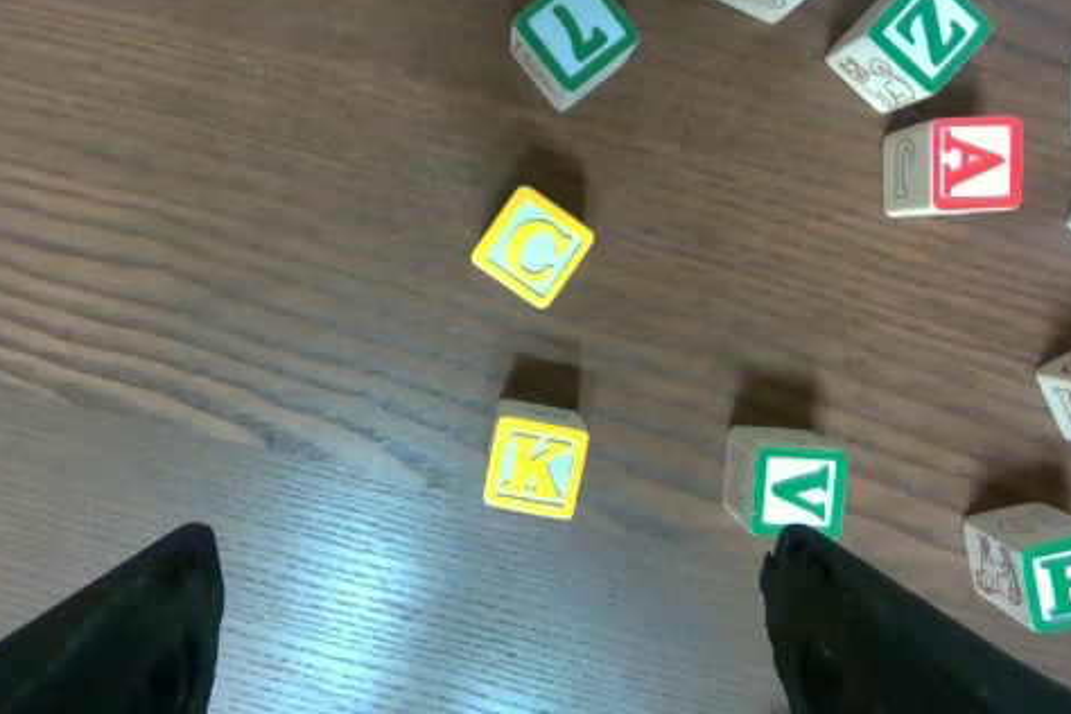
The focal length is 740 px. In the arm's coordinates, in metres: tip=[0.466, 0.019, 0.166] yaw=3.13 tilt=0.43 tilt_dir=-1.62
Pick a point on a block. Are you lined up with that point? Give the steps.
Block: at (920, 32)
Going straight down, the gripper lands at: (476, 386)
Offset right in the image ≈ 0.139 m
Offset up in the image ≈ 0.118 m
Image right, in the arm's axes = (cos(yaw), sin(yaw)) = (cos(3.13), sin(3.13)) = (-1.000, 0.012)
Image up, in the arm's axes = (-sin(yaw), cos(yaw)) = (-0.012, -1.000)
Move = offset right · image right + offset up · image up = 0.139 · (-1.000, 0.012) + 0.118 · (-0.012, -1.000) = (-0.140, -0.116) m
Goal = tip + move = (0.466, 0.019) + (-0.140, -0.116) = (0.326, -0.097) m
Length of the move = √((-0.140)² + (-0.116)²) = 0.182 m
Lined up (within 0.02 m)? 0.182 ≥ 0.02, so no
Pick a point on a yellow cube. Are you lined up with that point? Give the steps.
Yellow cube: at (534, 247)
Going straight down, the gripper lands at: (476, 386)
Offset right in the image ≈ 0.017 m
Offset up in the image ≈ 0.049 m
Image right, in the arm's axes = (cos(yaw), sin(yaw)) = (cos(3.13), sin(3.13)) = (-1.000, 0.012)
Image up, in the arm's axes = (-sin(yaw), cos(yaw)) = (-0.012, -1.000)
Move = offset right · image right + offset up · image up = 0.017 · (-1.000, 0.012) + 0.049 · (-0.012, -1.000) = (-0.018, -0.049) m
Goal = tip + move = (0.466, 0.019) + (-0.018, -0.049) = (0.448, -0.030) m
Length of the move = √((-0.018)² + (-0.049)²) = 0.052 m
Lined up (within 0.02 m)? 0.052 ≥ 0.02, so no
